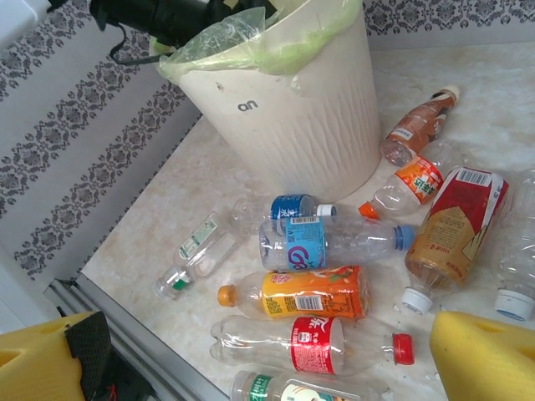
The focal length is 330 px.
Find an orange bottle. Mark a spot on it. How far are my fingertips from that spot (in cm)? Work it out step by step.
Where the fingertips would meet: pixel (269, 328), depth ≈ 9.3 cm
Orange bottle: pixel (333, 292), depth ≈ 38.1 cm
Forward = object depth - fingertip depth = 38.1 - 9.3 = 28.8 cm
Right of the fingertips ≈ 7.5 cm
Down from the fingertips ≈ 6.8 cm
Straight-line distance = √(forward² + right² + down²) = √(28.8² + 7.5² + 6.8²) = 30.5 cm
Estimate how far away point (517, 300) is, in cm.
32.1
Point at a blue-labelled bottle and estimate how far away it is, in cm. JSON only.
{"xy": [252, 210], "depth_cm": 59.2}
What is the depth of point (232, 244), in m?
0.55
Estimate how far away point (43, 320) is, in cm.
39.2
